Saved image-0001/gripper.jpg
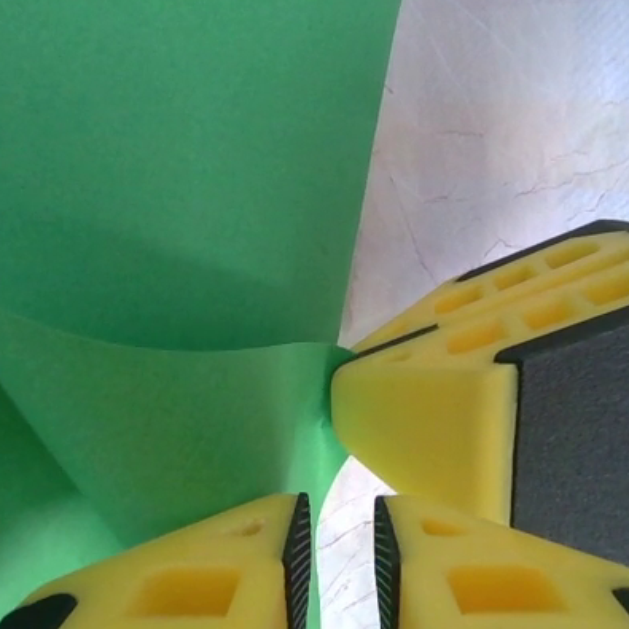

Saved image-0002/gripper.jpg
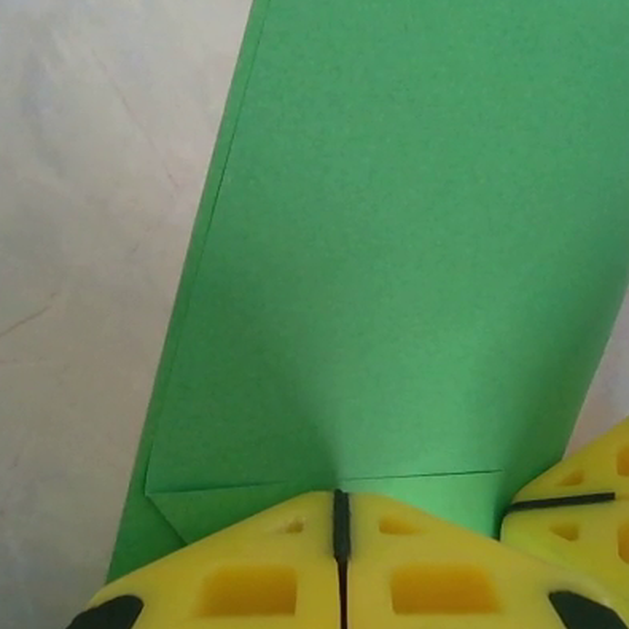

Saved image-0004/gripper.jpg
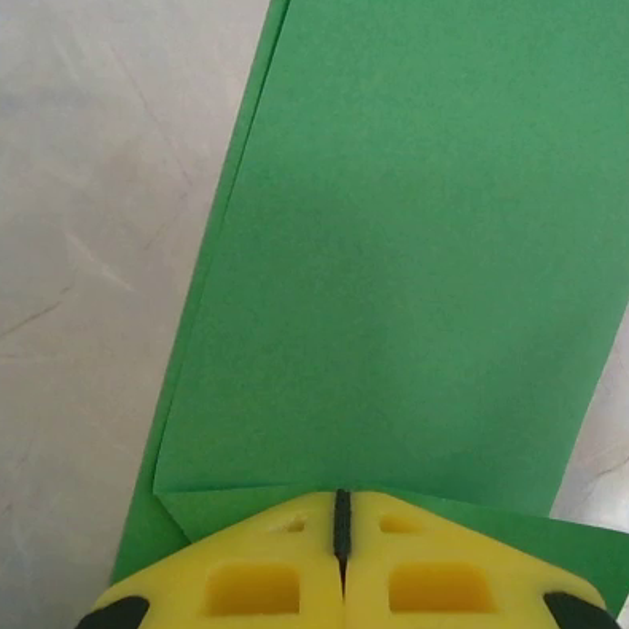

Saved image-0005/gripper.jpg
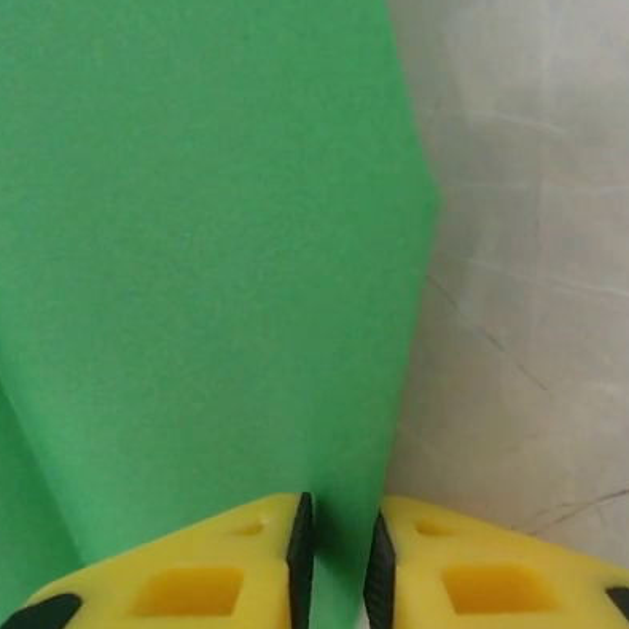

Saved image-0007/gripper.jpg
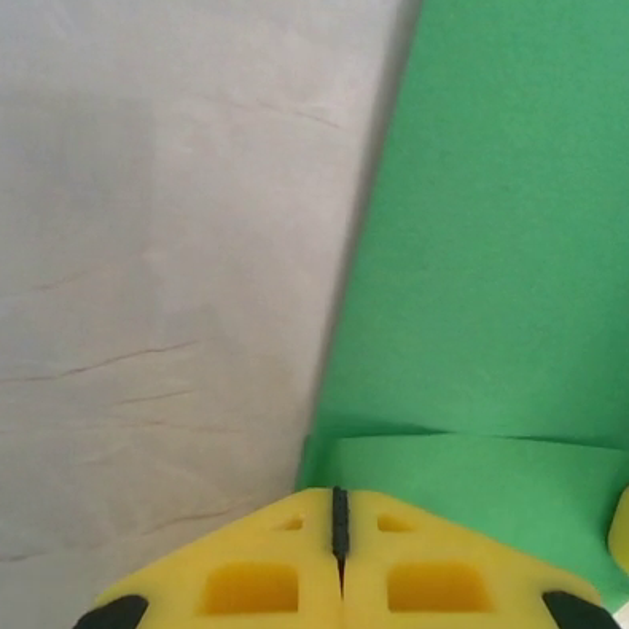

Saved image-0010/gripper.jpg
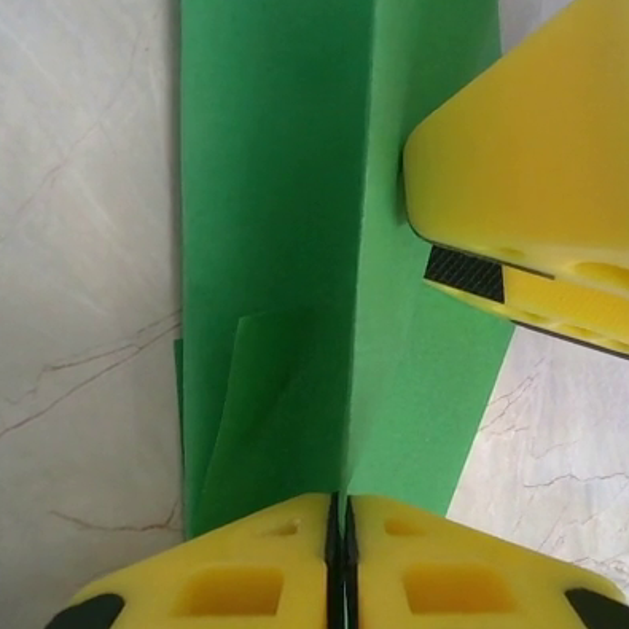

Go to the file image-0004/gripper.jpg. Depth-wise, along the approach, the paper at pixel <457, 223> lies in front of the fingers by two centimetres.
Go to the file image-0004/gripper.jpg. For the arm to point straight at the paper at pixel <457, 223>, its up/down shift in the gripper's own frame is four centimetres up.
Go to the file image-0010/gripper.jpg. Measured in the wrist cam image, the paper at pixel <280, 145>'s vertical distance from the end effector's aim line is five centimetres up.
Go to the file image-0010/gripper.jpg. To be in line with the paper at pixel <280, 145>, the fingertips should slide one centimetre to the left.
